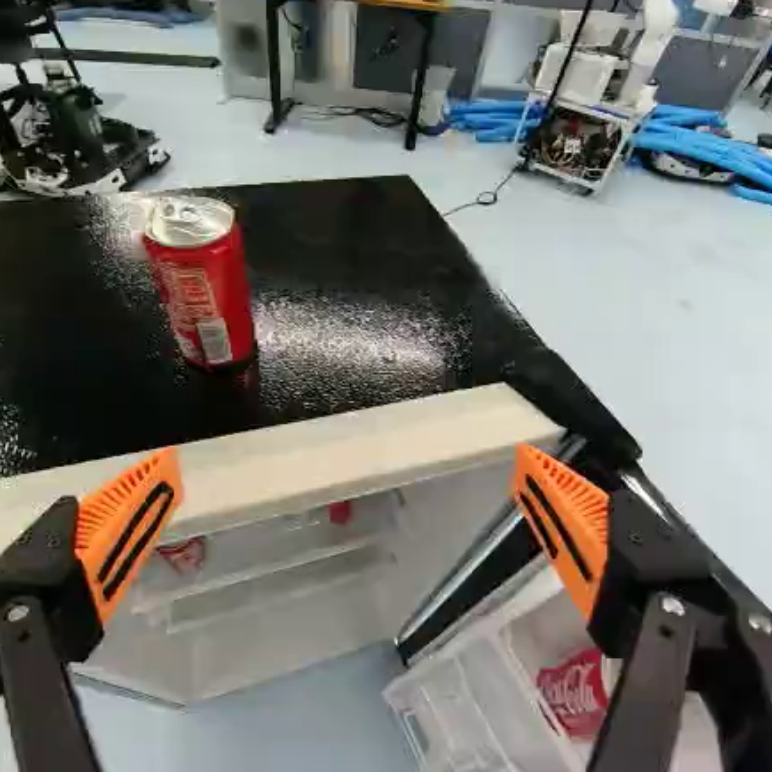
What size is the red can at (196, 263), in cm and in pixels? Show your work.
Actual size ≈ 11.3 cm
Opposite edges: (185, 195), (213, 367)
Size in the image = sqrt((213 - 185)^2 + (367 - 195)^2) = 174 px
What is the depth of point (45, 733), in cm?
7.9
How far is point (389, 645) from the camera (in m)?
0.860
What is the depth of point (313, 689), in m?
0.808
